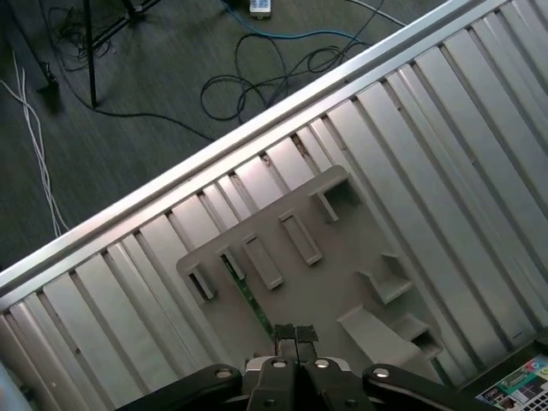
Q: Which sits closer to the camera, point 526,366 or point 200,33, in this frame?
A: point 526,366
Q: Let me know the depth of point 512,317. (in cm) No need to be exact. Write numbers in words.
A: thirty-seven centimetres
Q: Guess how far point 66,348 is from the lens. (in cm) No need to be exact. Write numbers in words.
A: thirty-six centimetres
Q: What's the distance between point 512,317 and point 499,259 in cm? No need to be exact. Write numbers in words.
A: six centimetres
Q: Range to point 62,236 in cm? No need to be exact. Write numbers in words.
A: thirty-six centimetres
